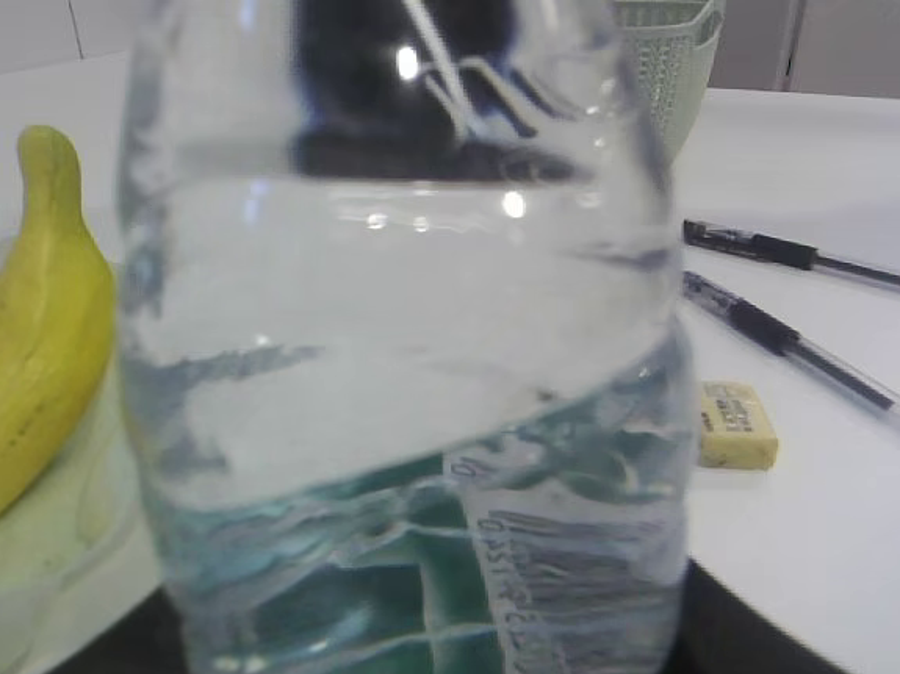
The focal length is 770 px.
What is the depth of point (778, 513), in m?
0.227
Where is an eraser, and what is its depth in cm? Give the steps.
Location: (736, 430)
Endpoints: (703, 424), (772, 427)
Apparent size = sqrt((772 - 703)^2 + (427 - 424)^2) = 69 px
Real size ≈ 2.0 cm
Distance = focal length * real size / apparent size = 770 * 2.0 / 69 = 22.3 cm
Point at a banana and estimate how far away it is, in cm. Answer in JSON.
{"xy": [13, 390], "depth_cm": 21.6}
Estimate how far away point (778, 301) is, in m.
0.345
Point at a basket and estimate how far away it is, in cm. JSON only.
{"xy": [670, 35], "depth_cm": 43.7}
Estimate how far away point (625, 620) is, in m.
0.098
